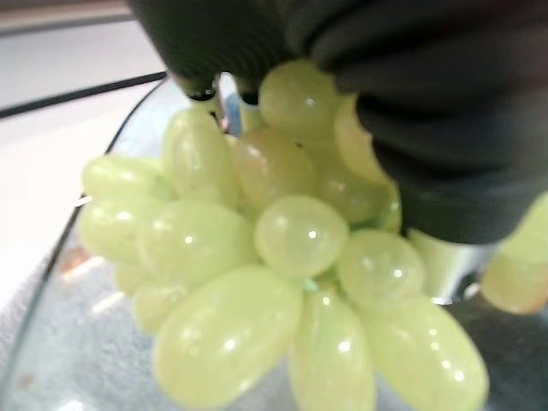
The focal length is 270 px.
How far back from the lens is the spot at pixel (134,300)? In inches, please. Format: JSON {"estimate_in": 4}
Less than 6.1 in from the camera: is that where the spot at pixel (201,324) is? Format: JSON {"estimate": true}
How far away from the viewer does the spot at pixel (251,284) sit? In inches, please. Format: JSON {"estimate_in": 3}
